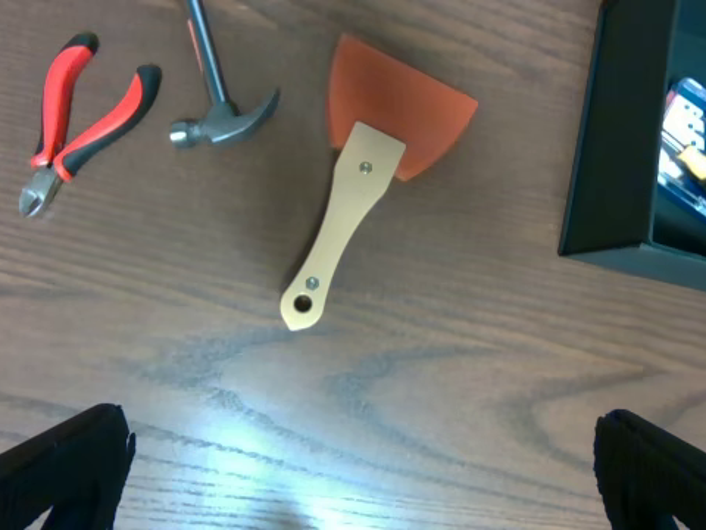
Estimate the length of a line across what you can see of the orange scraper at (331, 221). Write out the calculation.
Physical span ≈ 17.4 cm
Endpoints: (283, 317), (411, 68)
Span in pixels = sqrt((411 - 283)^2 + (317 - 68)^2) = 280 px
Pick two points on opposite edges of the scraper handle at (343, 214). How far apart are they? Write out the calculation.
Physical span ≈ 12.6 cm
Endpoints: (290, 328), (382, 133)
Span in pixels = sqrt((382 - 290)^2 + (328 - 133)^2) = 216 px
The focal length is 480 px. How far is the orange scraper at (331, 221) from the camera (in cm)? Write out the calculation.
Distance from the camera = focal length * physical span / span in pixels = 480 * 17.4 / 280 = 29.8 cm
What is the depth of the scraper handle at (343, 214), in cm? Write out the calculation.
Distance from the camera = focal length * physical span / span in pixels = 480 * 12.6 / 216 = 28.0 cm
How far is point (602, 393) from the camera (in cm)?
30.8
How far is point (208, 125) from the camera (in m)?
0.277
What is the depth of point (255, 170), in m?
0.291
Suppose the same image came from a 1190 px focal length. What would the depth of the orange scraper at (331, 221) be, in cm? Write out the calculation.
Distance from the camera = focal length * physical span / span in pixels = 1190 * 17.4 / 280 = 74.0 cm
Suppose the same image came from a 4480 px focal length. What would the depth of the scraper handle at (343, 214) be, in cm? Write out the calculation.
Distance from the camera = focal length * physical span / span in pixels = 4480 * 12.6 / 216 = 261.3 cm
